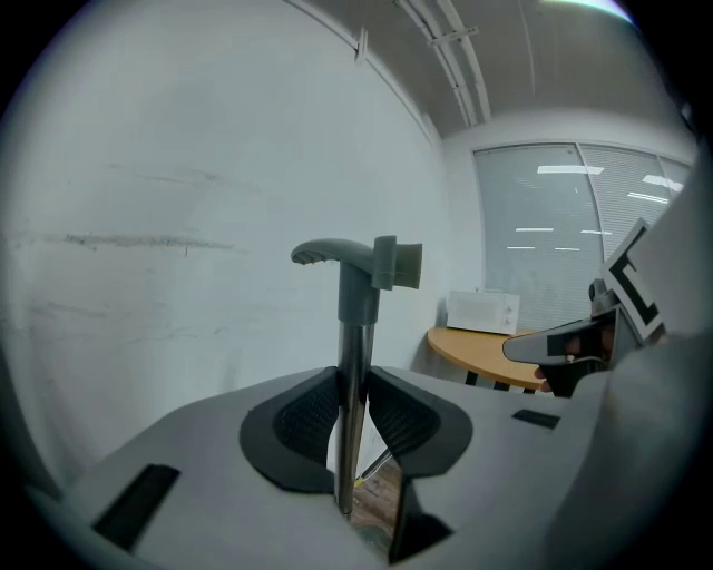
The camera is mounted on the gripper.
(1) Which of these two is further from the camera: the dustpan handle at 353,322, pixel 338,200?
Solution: pixel 338,200
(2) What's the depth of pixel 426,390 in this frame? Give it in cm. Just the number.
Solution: 7.5
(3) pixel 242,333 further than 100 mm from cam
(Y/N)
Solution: Y
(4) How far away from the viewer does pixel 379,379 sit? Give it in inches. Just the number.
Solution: 3.7
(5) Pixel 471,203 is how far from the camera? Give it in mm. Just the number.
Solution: 1235
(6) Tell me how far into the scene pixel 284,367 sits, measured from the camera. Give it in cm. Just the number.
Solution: 31.2
